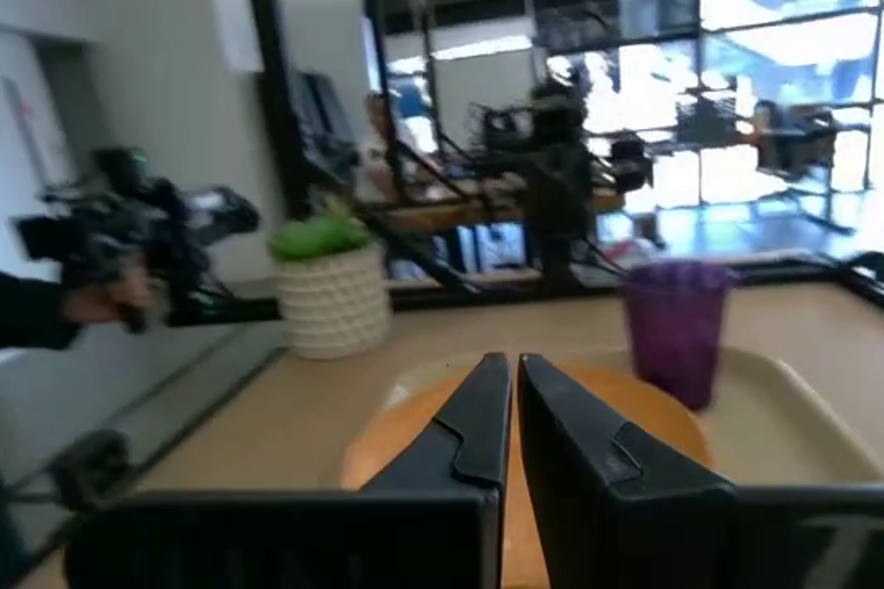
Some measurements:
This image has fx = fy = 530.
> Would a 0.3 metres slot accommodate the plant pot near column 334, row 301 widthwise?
yes
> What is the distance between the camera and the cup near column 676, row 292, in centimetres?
42.0 centimetres
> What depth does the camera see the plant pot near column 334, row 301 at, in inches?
25.5 inches
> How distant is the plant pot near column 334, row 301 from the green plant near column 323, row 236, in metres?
0.082 metres
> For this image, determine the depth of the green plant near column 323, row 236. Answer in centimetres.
65.3 centimetres
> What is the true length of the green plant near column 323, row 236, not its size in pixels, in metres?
0.119 metres
